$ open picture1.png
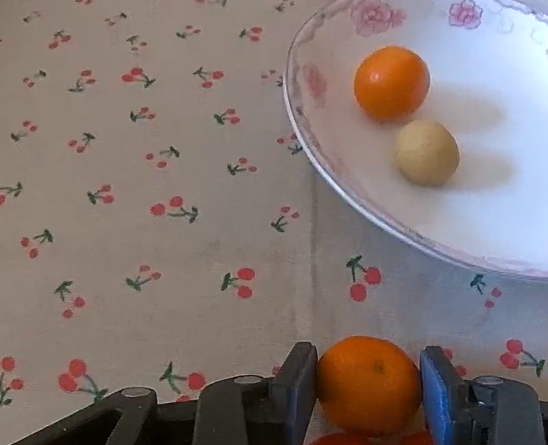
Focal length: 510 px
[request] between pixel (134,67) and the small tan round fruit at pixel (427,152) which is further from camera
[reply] pixel (134,67)
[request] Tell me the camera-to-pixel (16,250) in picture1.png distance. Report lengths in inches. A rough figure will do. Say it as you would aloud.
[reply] seven inches
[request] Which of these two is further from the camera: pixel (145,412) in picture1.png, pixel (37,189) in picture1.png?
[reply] pixel (37,189) in picture1.png
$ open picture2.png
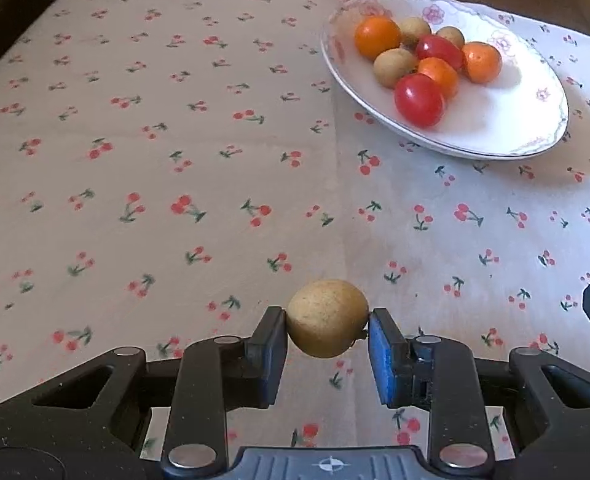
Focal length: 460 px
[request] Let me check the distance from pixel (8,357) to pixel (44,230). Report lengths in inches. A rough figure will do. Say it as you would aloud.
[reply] three inches
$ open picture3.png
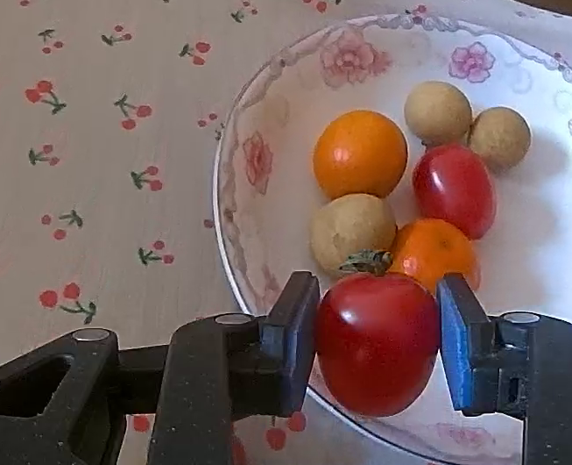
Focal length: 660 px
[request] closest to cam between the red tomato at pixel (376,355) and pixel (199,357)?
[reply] pixel (199,357)
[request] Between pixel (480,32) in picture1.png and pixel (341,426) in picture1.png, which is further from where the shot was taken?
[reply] pixel (480,32) in picture1.png
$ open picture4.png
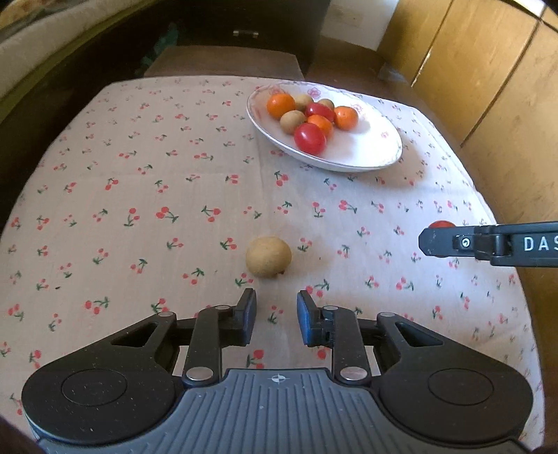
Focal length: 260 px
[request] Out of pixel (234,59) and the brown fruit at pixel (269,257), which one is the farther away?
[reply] pixel (234,59)
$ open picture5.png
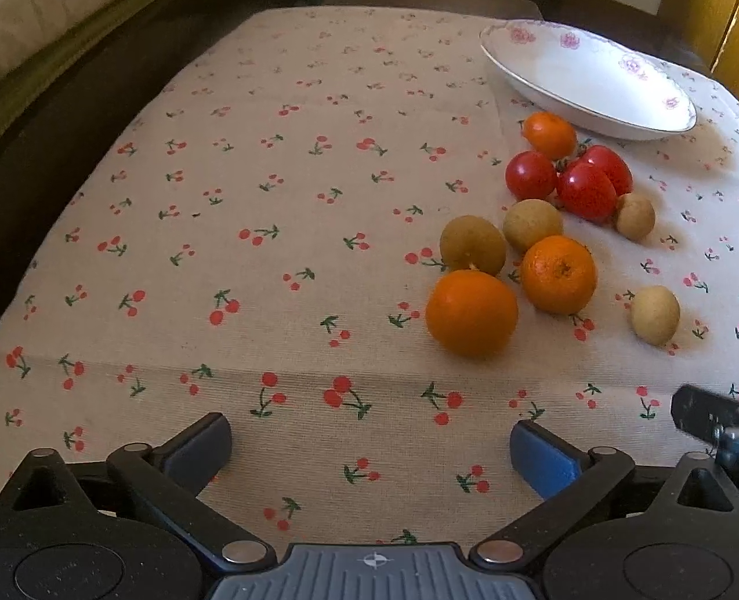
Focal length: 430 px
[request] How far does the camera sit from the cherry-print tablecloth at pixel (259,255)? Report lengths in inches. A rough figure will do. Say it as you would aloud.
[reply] eight inches
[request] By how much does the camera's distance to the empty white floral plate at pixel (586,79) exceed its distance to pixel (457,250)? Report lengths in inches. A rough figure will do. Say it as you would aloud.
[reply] six inches
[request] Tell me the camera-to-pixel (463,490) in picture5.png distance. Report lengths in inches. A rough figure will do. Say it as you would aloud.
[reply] six inches
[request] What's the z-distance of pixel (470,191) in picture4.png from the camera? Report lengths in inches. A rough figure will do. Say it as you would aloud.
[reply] twelve inches
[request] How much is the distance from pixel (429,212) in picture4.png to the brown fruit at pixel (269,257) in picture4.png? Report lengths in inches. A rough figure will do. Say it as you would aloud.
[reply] eight inches
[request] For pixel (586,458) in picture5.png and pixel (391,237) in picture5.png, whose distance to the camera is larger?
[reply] pixel (391,237) in picture5.png
